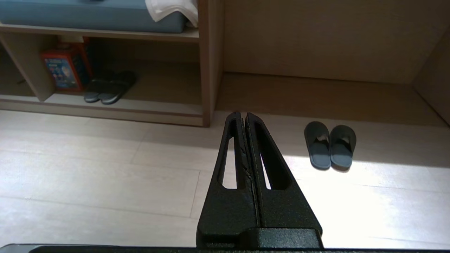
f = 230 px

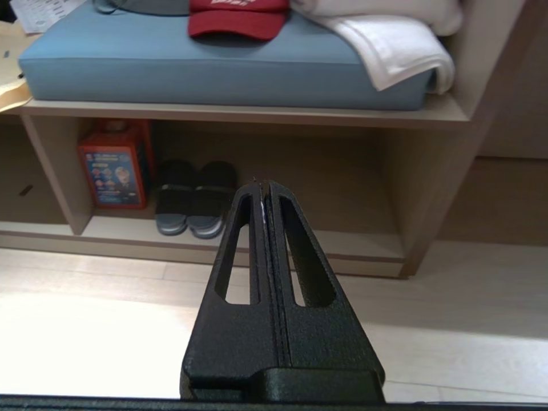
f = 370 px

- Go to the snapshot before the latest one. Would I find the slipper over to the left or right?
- right
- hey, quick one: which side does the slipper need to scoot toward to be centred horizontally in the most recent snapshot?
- right
